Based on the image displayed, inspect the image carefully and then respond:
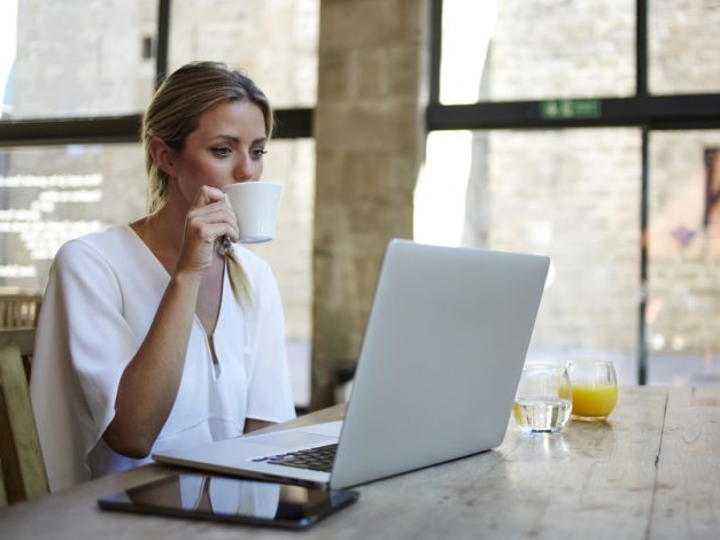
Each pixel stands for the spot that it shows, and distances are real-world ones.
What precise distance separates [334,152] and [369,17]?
744 mm

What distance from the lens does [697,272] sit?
4682mm

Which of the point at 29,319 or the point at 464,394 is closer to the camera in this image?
the point at 464,394

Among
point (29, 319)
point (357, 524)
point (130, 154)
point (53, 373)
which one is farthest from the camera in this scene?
point (130, 154)

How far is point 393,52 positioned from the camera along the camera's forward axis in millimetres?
4934

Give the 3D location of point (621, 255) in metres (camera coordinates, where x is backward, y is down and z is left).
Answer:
(-4.78, -0.07, -1.37)

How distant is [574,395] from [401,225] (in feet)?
11.0

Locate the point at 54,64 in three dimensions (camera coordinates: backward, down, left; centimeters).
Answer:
(-585, -128, 191)

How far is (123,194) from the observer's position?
18.6ft

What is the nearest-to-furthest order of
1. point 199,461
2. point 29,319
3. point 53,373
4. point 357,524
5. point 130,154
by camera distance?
point 357,524
point 199,461
point 53,373
point 29,319
point 130,154

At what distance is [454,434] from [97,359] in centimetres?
60

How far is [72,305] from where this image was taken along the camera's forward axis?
1447 millimetres

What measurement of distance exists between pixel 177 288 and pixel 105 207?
449cm

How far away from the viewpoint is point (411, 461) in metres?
1.02

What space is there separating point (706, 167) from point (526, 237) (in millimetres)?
981

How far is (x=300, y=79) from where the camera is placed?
17.6 feet

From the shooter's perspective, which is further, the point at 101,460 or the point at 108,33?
the point at 108,33

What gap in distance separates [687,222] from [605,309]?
0.61 m

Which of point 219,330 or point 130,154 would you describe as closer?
point 219,330

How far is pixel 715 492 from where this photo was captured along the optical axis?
940 mm

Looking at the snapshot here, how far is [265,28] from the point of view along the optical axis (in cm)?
549

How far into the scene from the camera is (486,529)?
2.59 ft

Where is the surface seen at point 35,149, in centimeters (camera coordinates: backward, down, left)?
(-587, -75, 204)
